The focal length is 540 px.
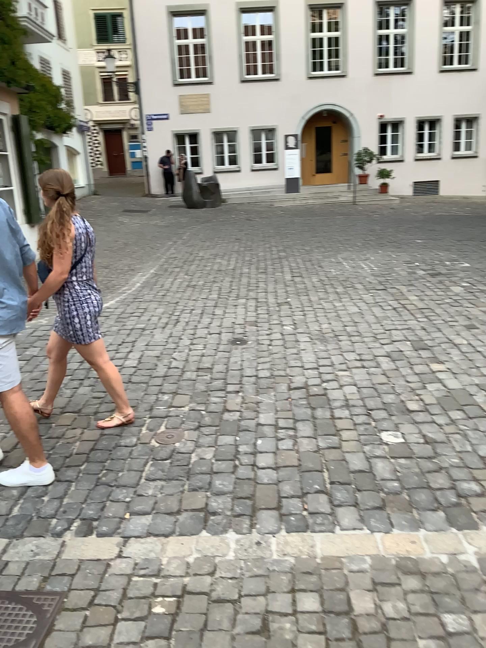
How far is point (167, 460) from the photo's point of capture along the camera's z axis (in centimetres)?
313

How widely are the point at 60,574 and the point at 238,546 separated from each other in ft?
2.51

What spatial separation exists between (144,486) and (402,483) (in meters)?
1.37

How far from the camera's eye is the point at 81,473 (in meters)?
3.03

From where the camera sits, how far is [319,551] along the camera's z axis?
239cm

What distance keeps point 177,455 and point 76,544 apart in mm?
831

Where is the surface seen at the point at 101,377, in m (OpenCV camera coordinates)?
(-0.92, 0.35, 3.47)

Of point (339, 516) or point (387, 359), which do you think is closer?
point (339, 516)

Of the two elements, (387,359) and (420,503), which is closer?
(420,503)

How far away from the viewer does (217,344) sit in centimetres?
497

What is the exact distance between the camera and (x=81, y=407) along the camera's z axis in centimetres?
384

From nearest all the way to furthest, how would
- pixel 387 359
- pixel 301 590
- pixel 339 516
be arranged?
1. pixel 301 590
2. pixel 339 516
3. pixel 387 359

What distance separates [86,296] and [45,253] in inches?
16.5

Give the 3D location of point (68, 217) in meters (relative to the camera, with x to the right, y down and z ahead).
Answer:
(-1.00, -0.60, 3.09)

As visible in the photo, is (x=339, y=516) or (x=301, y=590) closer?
(x=301, y=590)

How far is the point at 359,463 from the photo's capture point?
3.04 meters

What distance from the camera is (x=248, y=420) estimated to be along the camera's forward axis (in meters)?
3.58

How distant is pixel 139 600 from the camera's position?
7.03 feet

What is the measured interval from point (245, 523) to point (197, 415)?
1179mm

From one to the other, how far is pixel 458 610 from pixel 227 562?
3.06 ft

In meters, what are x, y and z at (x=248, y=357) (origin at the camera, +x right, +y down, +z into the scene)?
(0.04, 0.30, 4.66)

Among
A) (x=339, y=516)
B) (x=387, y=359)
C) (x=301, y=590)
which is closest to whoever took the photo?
(x=301, y=590)

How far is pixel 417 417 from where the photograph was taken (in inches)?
138
